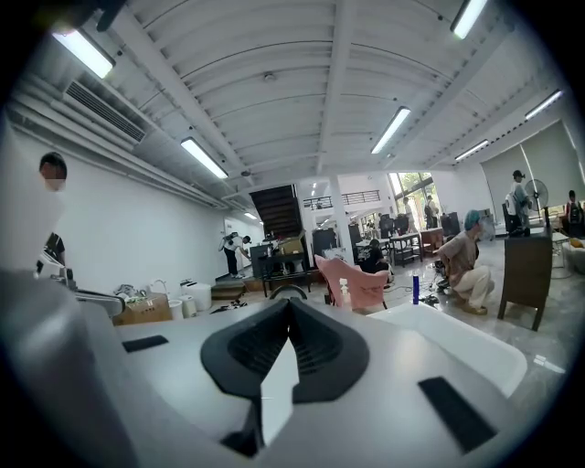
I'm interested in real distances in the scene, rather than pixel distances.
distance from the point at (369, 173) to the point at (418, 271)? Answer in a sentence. distance from the point at (369, 173) to the point at (418, 271) is roughly 2.81m
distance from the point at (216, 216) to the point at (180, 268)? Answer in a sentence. distance from the point at (216, 216) to the point at (180, 268) is roughly 2.25m
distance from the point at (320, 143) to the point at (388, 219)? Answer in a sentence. distance from the point at (320, 143) to the point at (388, 219) is roughly 2.98m
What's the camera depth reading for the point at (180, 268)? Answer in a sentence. Looking through the camera, the point at (180, 268) is about 2.42m away.
